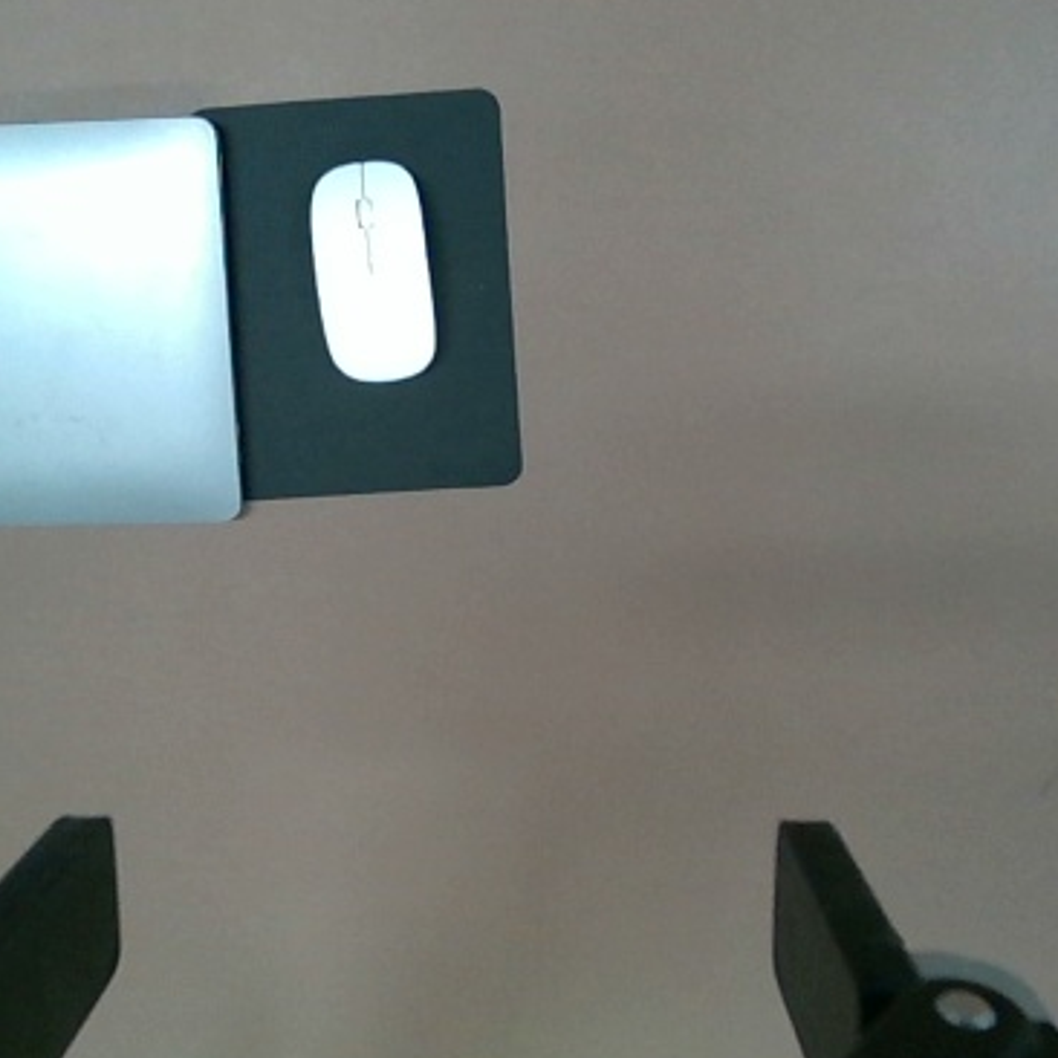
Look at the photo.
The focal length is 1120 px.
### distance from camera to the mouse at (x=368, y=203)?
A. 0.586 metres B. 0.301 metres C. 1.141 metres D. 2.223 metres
A. 0.586 metres

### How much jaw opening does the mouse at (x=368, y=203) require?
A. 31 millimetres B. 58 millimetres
B. 58 millimetres

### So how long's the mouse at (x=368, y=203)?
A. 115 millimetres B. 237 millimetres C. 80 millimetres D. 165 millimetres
A. 115 millimetres

